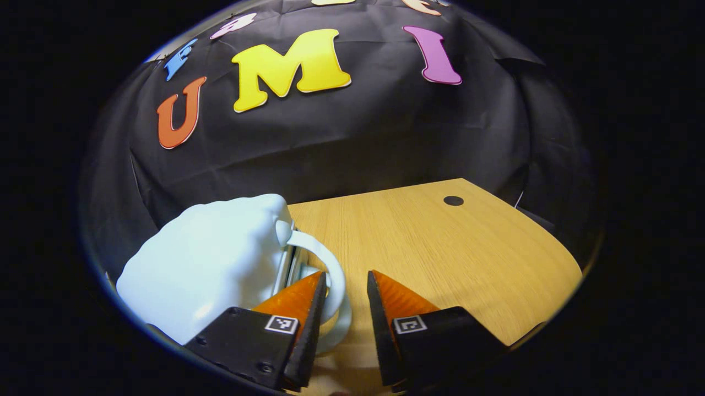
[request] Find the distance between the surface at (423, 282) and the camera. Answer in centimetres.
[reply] 19.2 cm from the camera.
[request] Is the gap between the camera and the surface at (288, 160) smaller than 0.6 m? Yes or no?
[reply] yes
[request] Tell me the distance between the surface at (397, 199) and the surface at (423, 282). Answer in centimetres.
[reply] Just about 27.0 cm.
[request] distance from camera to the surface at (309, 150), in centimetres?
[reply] Close to 43.6 cm.
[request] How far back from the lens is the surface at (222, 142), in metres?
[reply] 0.394 m from the camera.
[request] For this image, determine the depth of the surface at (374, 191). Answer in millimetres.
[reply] It's about 498 mm away.
